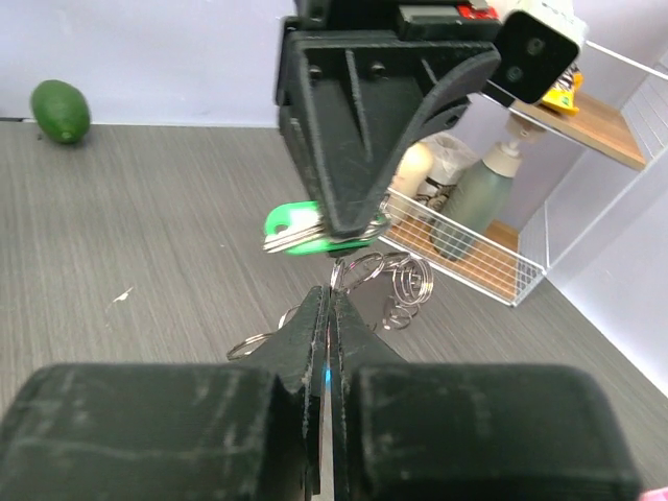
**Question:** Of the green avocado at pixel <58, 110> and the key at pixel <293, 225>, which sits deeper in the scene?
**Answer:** The green avocado, I'd say.

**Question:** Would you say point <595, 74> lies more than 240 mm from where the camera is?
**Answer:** Yes

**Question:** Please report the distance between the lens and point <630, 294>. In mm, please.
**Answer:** I'd estimate 586 mm.

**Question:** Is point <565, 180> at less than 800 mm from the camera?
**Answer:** Yes

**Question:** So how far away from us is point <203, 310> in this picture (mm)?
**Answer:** Roughly 414 mm from the viewpoint.

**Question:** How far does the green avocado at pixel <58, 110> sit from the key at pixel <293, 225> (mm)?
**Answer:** Roughly 490 mm in a straight line.

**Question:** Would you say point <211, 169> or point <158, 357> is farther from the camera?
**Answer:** The more distant is point <211, 169>.

